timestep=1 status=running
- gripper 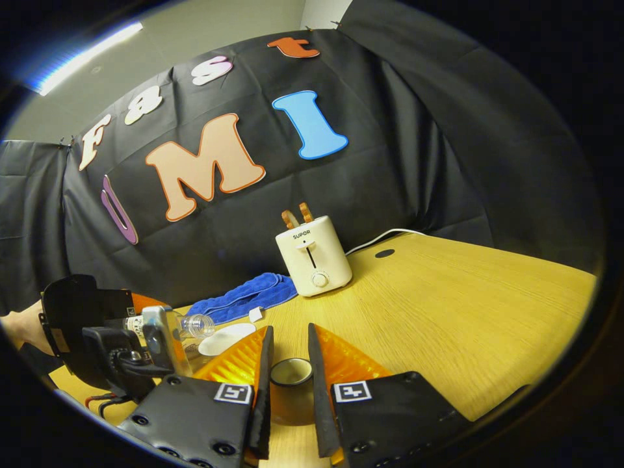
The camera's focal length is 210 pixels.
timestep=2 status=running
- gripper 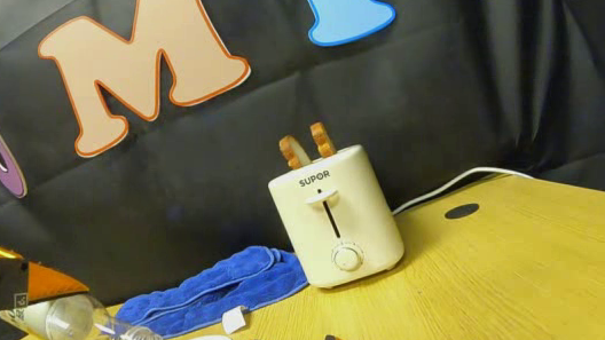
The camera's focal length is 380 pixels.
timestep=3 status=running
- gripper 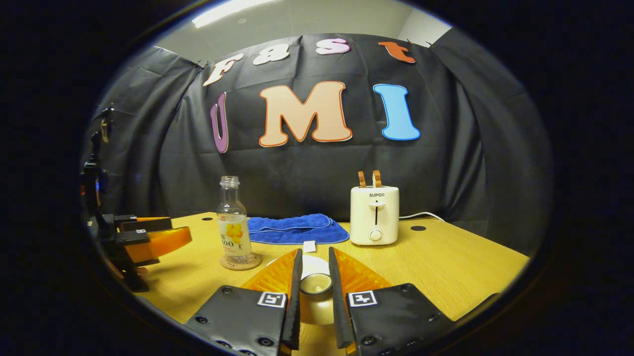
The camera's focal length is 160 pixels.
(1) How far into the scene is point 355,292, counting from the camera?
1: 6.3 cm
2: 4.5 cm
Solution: 1
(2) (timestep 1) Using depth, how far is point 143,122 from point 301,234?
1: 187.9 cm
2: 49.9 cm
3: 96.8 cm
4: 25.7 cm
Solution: 3
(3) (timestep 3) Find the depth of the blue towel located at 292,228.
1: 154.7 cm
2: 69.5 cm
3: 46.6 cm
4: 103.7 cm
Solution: 3
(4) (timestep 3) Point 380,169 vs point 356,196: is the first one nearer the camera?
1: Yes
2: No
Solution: 2
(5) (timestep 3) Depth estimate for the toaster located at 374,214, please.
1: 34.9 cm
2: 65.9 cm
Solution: 1
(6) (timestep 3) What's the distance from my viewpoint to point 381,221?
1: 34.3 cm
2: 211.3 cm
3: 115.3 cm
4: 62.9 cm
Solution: 1
